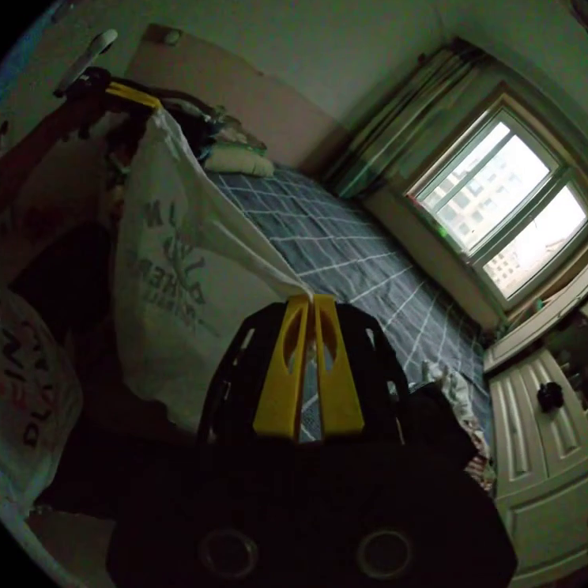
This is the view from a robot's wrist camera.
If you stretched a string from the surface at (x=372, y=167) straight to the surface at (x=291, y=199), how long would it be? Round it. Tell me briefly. Just about 1.4m.
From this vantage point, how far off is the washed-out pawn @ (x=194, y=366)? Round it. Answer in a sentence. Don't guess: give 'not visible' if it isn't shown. not visible
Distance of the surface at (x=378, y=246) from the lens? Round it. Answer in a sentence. I'd say 2.1m.
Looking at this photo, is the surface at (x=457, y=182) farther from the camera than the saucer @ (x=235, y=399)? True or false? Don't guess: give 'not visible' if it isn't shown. not visible
